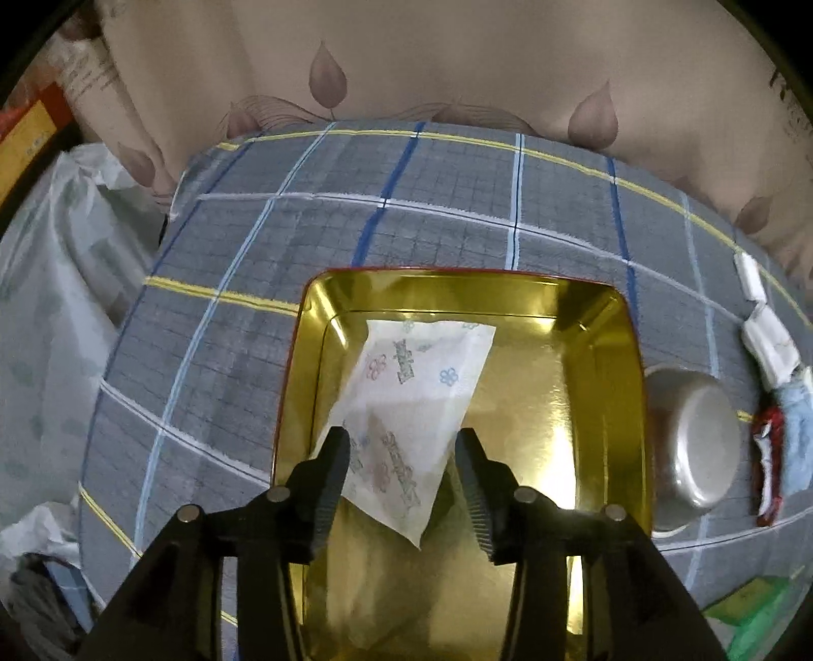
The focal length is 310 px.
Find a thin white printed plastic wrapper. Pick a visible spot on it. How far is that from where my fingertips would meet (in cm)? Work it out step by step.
Where the fingertips would meet: at (400, 431), depth ≈ 13.1 cm
Thin white printed plastic wrapper: at (402, 404), depth ≈ 15.6 cm
Ahead = object depth - fingertip depth = 15.6 - 13.1 = 2.5 cm
Right of the fingertips ≈ 0.1 cm
Down from the fingertips ≈ -0.7 cm
Distance = √(ahead² + right² + down²) = √(2.5² + 0.1² + (-0.7)²) = 2.6 cm
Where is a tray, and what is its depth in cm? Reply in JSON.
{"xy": [557, 402], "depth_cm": 16.5}
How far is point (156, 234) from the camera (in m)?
0.533
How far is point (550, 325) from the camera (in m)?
0.180
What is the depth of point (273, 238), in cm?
22.6
